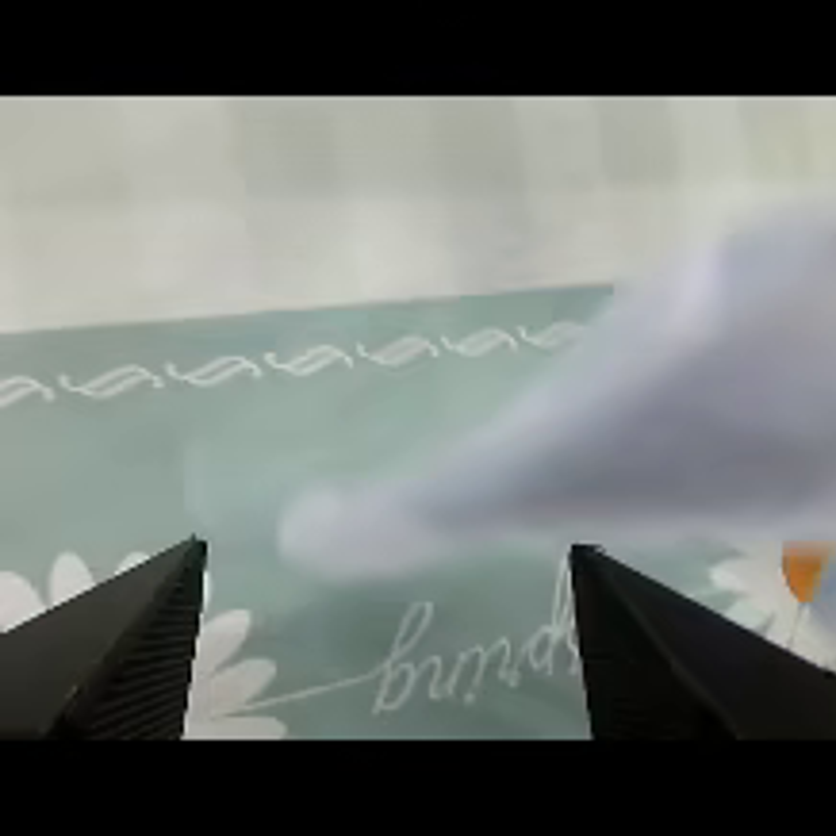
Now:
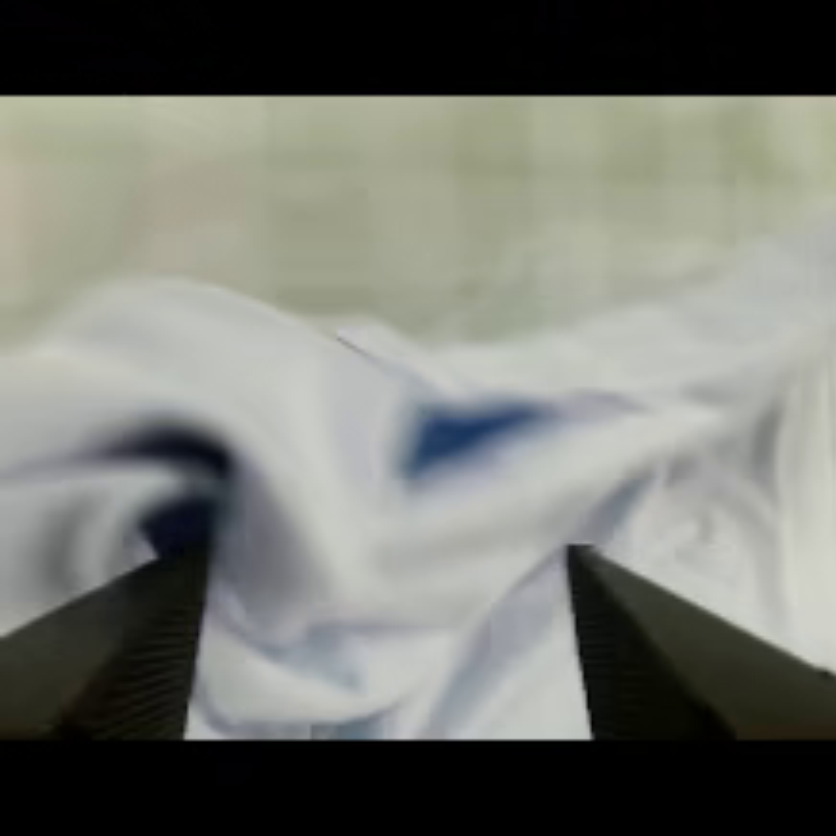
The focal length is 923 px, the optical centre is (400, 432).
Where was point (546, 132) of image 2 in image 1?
out of view
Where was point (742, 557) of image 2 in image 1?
out of view
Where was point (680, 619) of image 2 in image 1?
on the gripper
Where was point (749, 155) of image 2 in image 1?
out of view
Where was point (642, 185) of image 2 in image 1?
out of view
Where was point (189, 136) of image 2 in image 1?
out of view
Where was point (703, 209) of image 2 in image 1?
out of view
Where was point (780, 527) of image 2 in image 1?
out of view
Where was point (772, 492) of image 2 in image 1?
out of view
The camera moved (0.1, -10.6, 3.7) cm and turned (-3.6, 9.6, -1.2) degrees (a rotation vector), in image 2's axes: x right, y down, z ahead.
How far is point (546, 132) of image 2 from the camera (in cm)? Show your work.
Match in image 1: out of view, so can't triangulate
Estimated depth ≈ 36.8 cm
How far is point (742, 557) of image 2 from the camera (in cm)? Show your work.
Match in image 1: out of view, so can't triangulate
Estimated depth ≈ 44.5 cm
